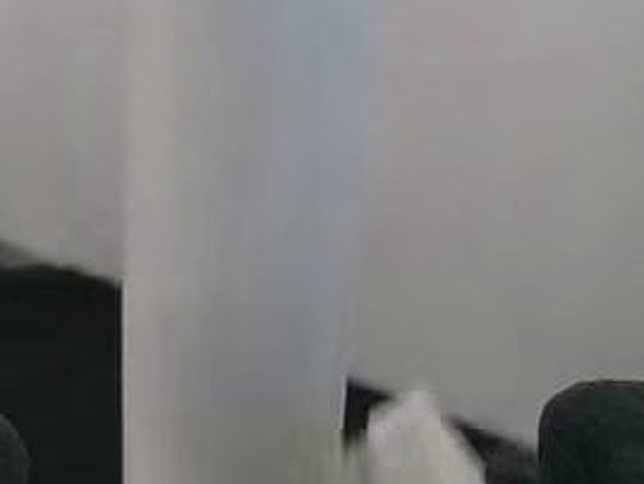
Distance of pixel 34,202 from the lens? 33.0 inches
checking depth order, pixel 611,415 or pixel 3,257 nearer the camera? pixel 611,415
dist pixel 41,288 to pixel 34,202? 3.3 inches
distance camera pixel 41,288 31.5 inches
